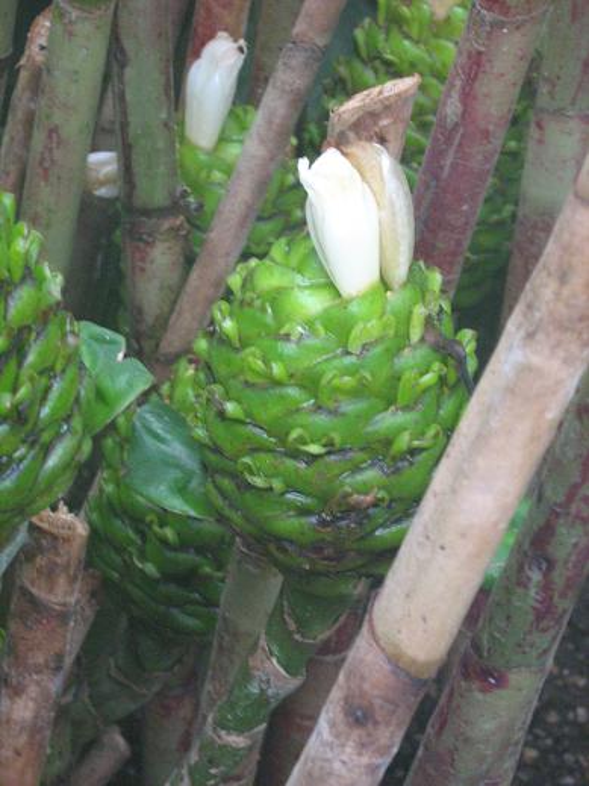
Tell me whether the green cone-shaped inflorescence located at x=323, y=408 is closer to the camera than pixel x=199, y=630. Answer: Yes
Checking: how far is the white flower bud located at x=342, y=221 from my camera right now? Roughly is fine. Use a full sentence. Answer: The white flower bud located at x=342, y=221 has a depth from the camera of 72 centimetres.
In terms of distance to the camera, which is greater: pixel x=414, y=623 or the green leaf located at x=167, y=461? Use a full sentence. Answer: In terms of distance to the camera, between pixel x=414, y=623 and the green leaf located at x=167, y=461 the larger belongs to the green leaf located at x=167, y=461.
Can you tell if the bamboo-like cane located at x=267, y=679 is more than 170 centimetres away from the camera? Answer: No
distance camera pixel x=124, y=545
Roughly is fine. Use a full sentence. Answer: From the lens, pixel x=124, y=545 is about 90 centimetres away.
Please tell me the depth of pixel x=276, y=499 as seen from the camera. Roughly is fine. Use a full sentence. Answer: Seen from the camera, pixel x=276, y=499 lies at a depth of 75 centimetres.
